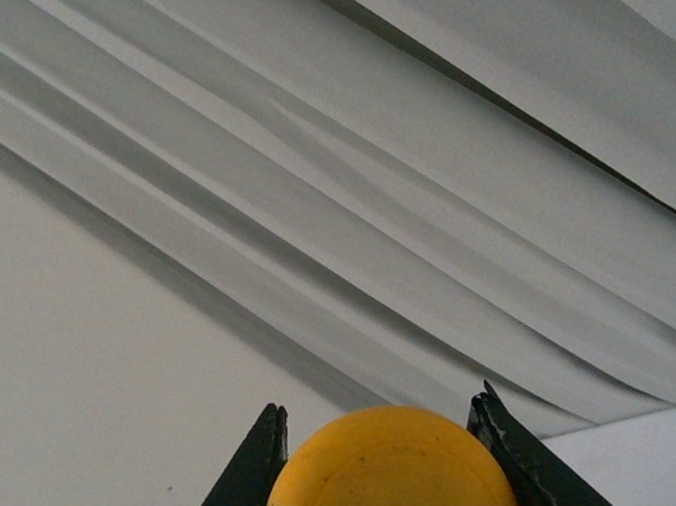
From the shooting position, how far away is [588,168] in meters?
0.41

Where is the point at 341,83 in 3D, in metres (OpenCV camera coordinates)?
(0.002, -0.129, 0.435)

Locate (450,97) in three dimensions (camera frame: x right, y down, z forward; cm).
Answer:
(8.0, -11.1, 41.0)

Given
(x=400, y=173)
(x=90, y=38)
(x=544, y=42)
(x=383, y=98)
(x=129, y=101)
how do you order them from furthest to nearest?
(x=129, y=101) → (x=90, y=38) → (x=400, y=173) → (x=383, y=98) → (x=544, y=42)

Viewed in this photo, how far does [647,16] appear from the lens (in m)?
0.30

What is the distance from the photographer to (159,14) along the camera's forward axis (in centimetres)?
47.4

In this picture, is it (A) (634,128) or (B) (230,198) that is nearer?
(A) (634,128)

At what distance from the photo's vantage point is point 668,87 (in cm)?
33.9

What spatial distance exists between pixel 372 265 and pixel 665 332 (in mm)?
289

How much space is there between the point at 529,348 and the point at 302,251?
281 mm

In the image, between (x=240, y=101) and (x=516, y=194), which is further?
(x=240, y=101)

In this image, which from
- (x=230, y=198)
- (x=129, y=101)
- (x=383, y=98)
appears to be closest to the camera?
(x=383, y=98)

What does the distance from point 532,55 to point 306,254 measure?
37.1 centimetres

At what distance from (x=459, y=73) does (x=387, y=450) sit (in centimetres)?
36.0

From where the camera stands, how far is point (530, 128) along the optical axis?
16.00 inches

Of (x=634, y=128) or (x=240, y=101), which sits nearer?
(x=634, y=128)

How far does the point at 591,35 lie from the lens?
33.5 cm

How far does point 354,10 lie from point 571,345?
0.40 meters

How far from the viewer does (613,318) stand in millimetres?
523

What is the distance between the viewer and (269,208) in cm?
62.9

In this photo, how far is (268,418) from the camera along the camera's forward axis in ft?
0.30

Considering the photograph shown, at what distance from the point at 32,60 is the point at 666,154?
63.7 centimetres

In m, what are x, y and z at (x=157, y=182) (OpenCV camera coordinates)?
(-0.236, -0.091, 0.727)
